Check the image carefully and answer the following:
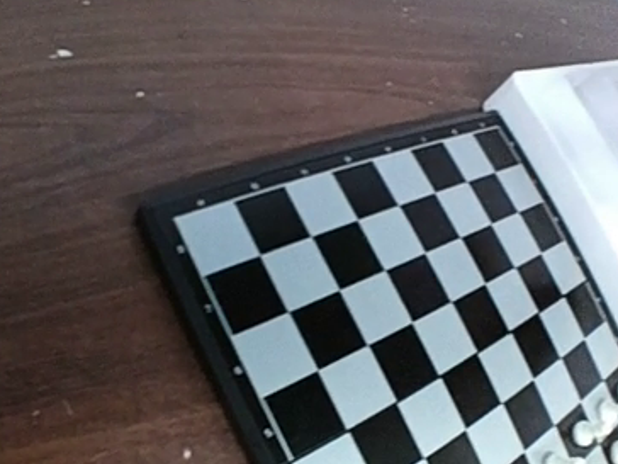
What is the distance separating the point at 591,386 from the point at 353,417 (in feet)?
0.59

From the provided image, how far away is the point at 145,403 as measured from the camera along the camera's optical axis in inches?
9.64

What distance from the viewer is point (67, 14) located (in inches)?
12.73

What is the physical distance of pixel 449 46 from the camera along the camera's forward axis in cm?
45.3

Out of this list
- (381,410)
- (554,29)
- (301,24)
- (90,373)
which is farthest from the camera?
(554,29)

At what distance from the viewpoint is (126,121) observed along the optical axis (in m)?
0.30

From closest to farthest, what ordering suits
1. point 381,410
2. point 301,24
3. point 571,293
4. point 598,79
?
point 381,410
point 571,293
point 301,24
point 598,79

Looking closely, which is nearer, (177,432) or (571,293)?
(177,432)

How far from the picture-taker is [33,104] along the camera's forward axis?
288 mm

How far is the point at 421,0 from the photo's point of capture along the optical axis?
0.47 meters

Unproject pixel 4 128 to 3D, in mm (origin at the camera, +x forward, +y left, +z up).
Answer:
(275, 162, 59)

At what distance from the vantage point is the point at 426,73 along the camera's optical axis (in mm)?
423

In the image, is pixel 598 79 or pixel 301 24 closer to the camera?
pixel 301 24

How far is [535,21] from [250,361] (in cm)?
48.3

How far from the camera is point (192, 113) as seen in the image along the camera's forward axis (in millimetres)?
324

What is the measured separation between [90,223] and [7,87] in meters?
0.10

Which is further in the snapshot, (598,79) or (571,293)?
(598,79)

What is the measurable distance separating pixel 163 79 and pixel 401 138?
0.15m

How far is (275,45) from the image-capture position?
1.229ft

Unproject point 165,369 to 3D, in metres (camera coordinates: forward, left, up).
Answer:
(0.256, 0.067, -0.064)

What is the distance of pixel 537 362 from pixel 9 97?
0.34 metres

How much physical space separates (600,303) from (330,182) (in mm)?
218

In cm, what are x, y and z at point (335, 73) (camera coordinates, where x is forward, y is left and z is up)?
(38.4, -1.9, 10.9)
